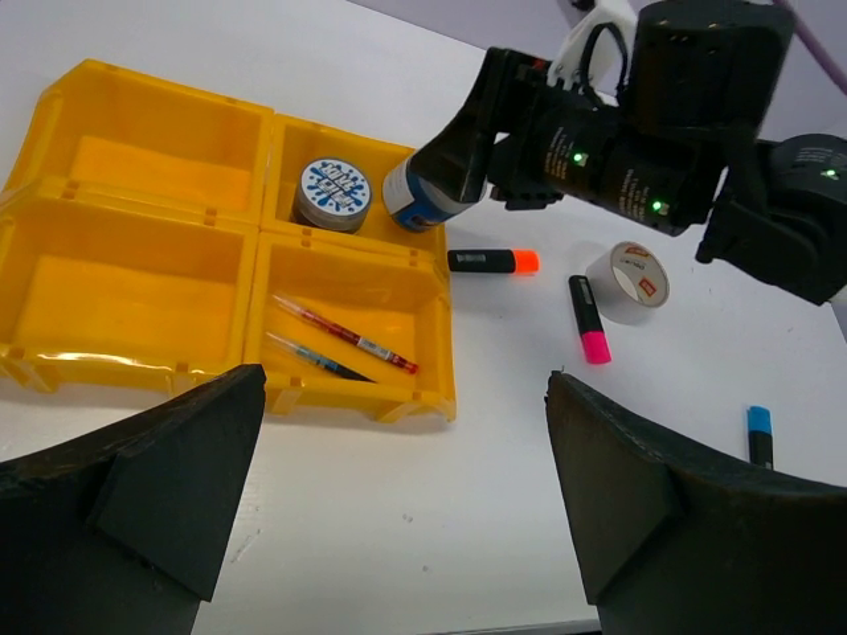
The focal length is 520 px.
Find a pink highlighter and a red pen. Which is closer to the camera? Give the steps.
Pink highlighter: at (589, 324), depth ≈ 56.3 cm
Red pen: at (286, 303), depth ≈ 44.2 cm
Depths: 44.2 < 56.3
Answer: red pen
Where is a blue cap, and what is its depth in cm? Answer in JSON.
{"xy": [757, 416], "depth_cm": 61.1}
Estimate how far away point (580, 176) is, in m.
0.324
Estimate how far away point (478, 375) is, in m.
0.498
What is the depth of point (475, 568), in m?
0.423
